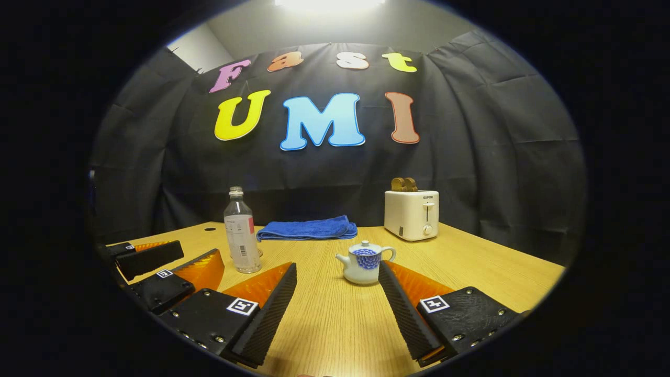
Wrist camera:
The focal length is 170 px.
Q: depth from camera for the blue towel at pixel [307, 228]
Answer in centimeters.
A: Its depth is about 57.4 cm.
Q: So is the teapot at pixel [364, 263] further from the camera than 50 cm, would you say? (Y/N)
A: N
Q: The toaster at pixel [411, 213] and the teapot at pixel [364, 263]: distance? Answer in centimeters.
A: Best guess: 26.4 cm.
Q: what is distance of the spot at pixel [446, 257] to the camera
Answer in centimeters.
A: 30.4 cm, roughly.
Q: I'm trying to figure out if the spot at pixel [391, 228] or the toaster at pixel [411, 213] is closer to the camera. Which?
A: The toaster at pixel [411, 213] is in front.
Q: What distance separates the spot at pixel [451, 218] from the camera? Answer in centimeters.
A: Looks like 62.7 cm.
